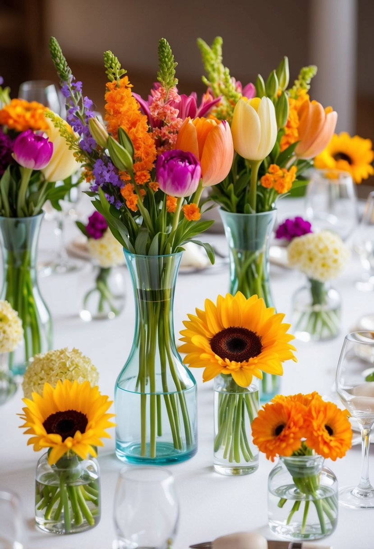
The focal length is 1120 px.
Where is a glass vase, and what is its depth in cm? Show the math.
Pixel: (154, 373)
Edges: (152, 256), (155, 462)
Apparent span = sqrt((155 - 152)**2 + (462 - 256)**2) = 206 px
Actual span ~ 23.6 cm
Distance from the camera = focal length * actual span / apparent span = 1120 * 23.6 / 206 = 128.3 cm
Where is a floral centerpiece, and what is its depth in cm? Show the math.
Pixel: (149, 232)
Edges: (162, 41), (162, 459)
Apparent span = 459 - 41 = 418 px
Actual span ~ 46.8 cm
Distance from the camera = focal length * actual span / apparent span = 1120 * 46.8 / 418 = 125.4 cm
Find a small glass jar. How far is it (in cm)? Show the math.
Pixel: (234, 426)
Edges: (229, 375), (236, 474)
Apparent span = sqrt((236 - 229)**2 + (474 - 375)**2) = 99 px
Actual span ~ 11.4 cm
Distance from the camera = focal length * actual span / apparent span = 1120 * 11.4 / 99 = 129.0 cm
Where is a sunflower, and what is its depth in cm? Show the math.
Pixel: (237, 338)
Edges: (181, 334), (294, 347)
Apparent span = sqrt((294 - 181)**2 + (347 - 334)**2) = 114 px
Actual span ~ 12.7 cm
Distance from the camera = focal length * actual span / apparent span = 1120 * 12.7 / 114 = 124.8 cm
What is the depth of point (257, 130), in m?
1.284
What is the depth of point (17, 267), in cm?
153.2
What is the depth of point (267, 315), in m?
1.267
